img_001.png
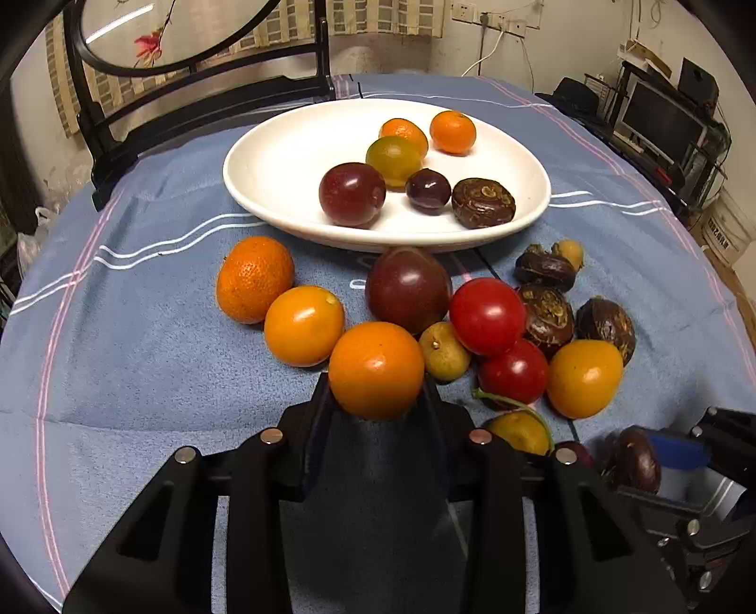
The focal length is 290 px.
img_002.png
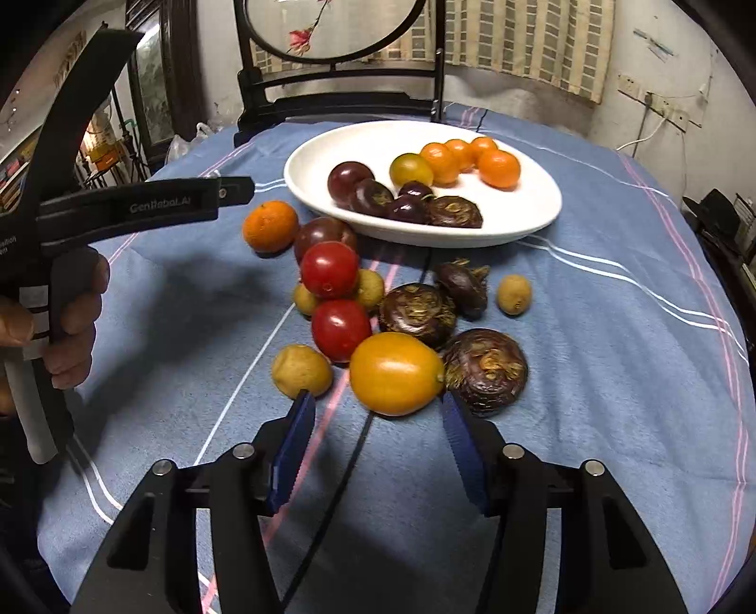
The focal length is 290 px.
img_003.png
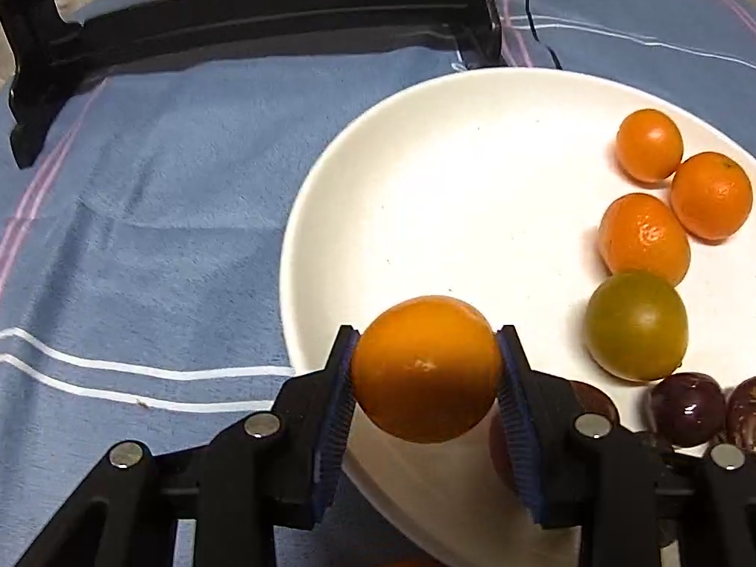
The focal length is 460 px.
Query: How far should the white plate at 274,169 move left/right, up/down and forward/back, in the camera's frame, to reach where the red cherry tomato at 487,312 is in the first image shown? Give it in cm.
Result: right: 12 / down: 12 / back: 11
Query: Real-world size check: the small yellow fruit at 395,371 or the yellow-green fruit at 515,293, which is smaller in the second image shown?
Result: yellow-green fruit
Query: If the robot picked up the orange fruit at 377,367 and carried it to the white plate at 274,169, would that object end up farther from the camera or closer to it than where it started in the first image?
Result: farther
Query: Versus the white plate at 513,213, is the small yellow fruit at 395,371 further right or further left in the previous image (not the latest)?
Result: left
